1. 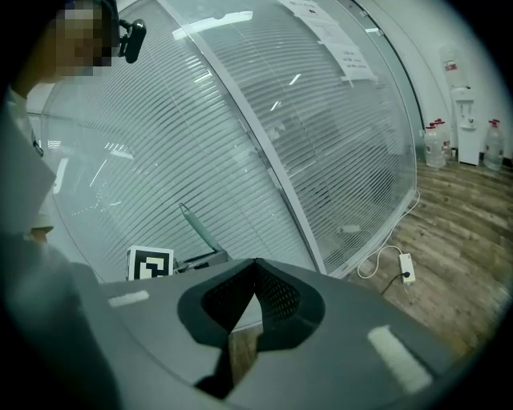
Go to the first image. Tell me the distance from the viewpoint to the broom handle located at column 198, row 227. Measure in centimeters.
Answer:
24.8cm
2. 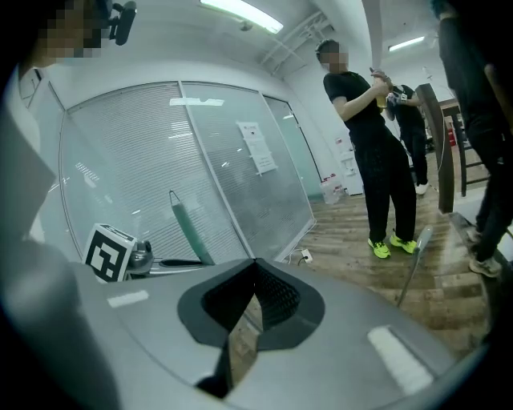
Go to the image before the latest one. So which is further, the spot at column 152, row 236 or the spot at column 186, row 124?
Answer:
the spot at column 152, row 236
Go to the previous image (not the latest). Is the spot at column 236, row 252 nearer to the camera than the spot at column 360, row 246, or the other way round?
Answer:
the spot at column 236, row 252
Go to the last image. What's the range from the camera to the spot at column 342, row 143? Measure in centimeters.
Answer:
203.7cm
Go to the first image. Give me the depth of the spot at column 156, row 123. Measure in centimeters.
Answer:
29.8cm
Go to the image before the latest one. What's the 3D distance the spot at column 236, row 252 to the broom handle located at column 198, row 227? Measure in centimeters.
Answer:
28.0cm
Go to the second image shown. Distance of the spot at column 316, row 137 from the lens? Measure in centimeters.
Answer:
236.0cm
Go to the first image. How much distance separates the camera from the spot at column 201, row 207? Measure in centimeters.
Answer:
40.2cm
